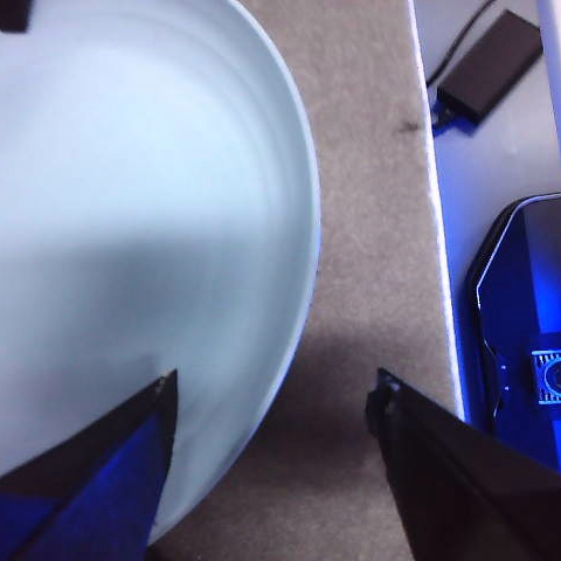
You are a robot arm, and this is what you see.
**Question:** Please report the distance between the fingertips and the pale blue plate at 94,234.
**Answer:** Around 101 mm to the pale blue plate at 94,234.

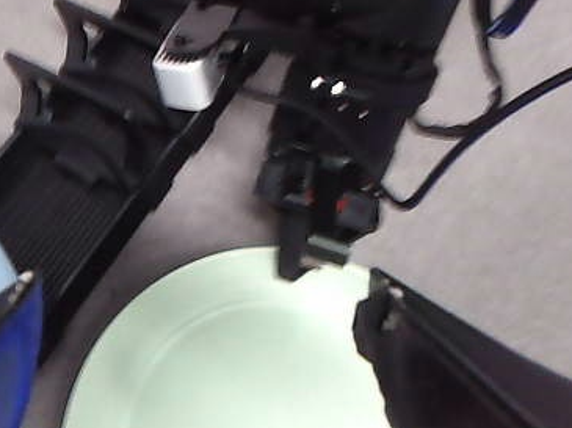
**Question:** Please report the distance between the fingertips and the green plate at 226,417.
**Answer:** Around 279 mm to the green plate at 226,417.

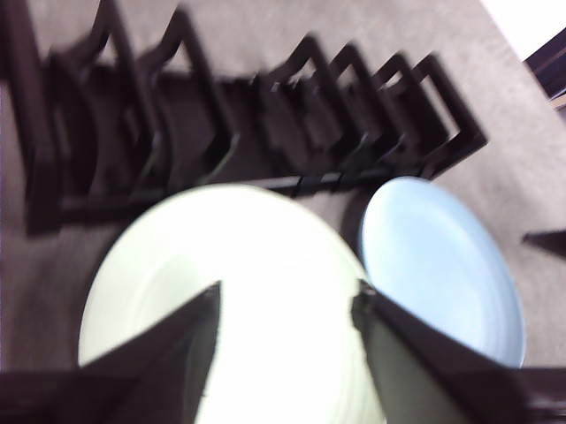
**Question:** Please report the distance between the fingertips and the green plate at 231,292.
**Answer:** Around 151 mm to the green plate at 231,292.

